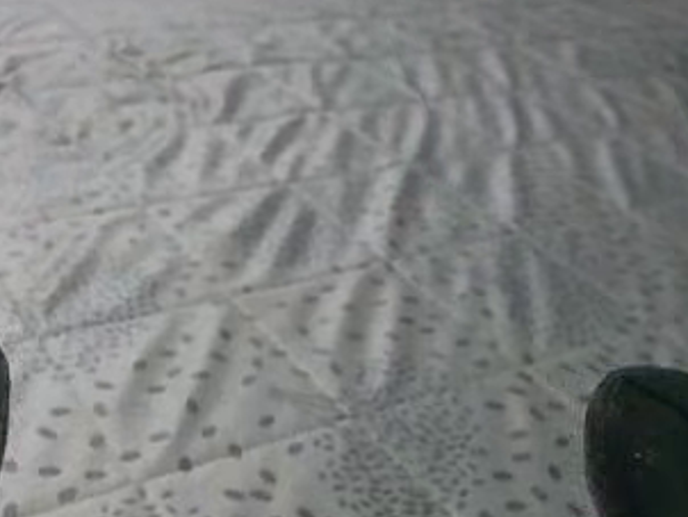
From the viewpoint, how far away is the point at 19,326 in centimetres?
41.2

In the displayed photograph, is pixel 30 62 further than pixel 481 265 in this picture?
Yes

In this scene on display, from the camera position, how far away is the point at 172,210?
20.85 inches

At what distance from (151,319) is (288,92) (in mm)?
329

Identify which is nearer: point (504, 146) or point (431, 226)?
point (431, 226)

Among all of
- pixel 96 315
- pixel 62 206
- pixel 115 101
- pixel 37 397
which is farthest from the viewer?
pixel 115 101

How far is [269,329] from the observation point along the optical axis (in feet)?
1.447

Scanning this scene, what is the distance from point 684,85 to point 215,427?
641 millimetres

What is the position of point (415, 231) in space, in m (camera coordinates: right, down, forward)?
(0.040, -0.015, 0.551)

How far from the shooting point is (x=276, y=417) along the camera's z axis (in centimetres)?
38.4

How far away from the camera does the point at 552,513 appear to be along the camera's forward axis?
363mm

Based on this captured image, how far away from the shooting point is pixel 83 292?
0.444 m

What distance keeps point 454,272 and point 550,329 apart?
0.209 ft

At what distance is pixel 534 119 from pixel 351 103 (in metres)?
0.143

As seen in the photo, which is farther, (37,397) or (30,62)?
(30,62)

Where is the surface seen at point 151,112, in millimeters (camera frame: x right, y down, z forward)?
(-136, -102, 648)

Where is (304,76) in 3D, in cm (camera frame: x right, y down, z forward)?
(-3.4, -14.5, 75.1)

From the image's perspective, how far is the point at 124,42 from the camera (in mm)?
765

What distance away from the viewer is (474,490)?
366mm

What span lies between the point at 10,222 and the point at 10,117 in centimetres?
14.4

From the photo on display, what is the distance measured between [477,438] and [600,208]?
271 mm

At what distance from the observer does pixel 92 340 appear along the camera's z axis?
412mm

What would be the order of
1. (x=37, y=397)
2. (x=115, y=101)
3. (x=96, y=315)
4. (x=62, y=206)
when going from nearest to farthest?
(x=37, y=397)
(x=96, y=315)
(x=62, y=206)
(x=115, y=101)
